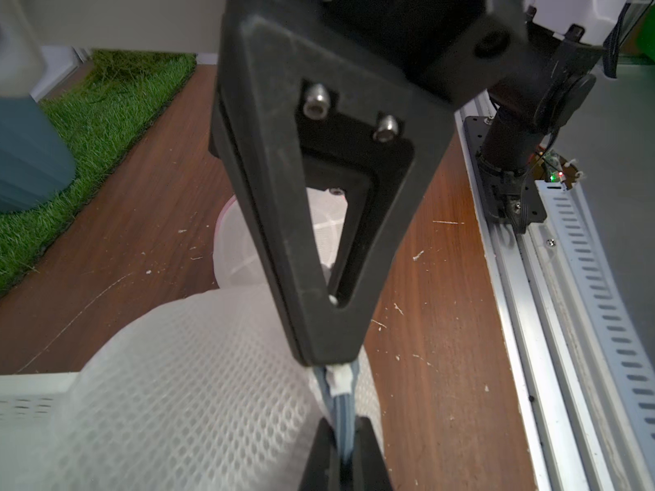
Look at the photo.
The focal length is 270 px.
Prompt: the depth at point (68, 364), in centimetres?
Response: Estimated at 26.3 cm.

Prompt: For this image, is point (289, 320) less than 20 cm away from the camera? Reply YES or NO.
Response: YES

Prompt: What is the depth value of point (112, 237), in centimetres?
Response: About 34.9 cm.

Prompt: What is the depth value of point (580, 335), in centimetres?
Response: The camera is 25.2 cm from point (580, 335).

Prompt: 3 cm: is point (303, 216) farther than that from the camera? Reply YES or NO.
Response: YES

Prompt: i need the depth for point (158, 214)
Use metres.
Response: 0.366 m or so.

